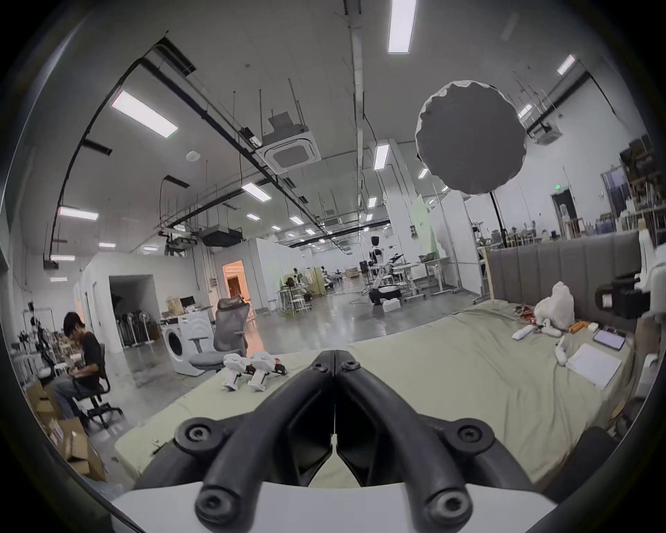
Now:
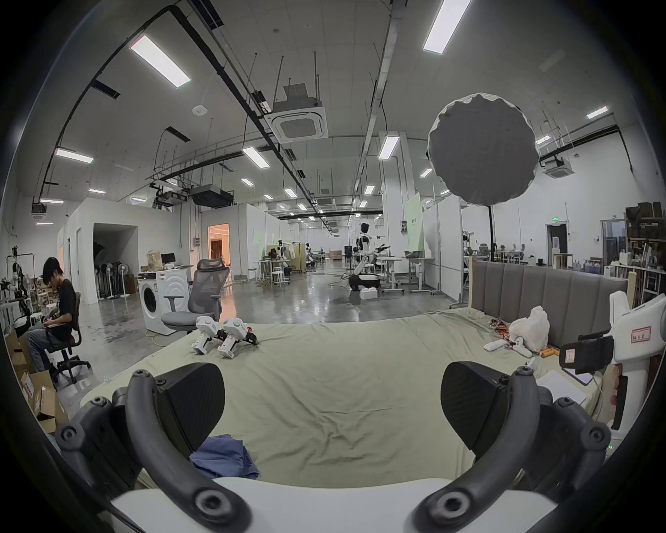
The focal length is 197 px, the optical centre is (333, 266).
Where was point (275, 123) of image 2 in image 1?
[267, 155]
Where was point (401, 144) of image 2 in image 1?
[392, 151]
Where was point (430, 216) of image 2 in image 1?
[436, 215]
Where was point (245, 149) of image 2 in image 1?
[244, 186]
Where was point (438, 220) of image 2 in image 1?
[445, 217]
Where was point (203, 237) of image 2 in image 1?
[219, 277]
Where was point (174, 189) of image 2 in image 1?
[183, 235]
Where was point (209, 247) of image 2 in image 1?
[226, 285]
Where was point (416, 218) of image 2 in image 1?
[423, 220]
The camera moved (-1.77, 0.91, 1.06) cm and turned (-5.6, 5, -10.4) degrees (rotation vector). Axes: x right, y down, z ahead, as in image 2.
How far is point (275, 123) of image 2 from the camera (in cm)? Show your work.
In image 1: (267, 155)
Lens distortion: too large to triangulate
Estimated depth: about 275.1 cm
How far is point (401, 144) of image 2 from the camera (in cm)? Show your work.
In image 1: (392, 151)
Lens distortion: too large to triangulate
Estimated depth: about 564.5 cm
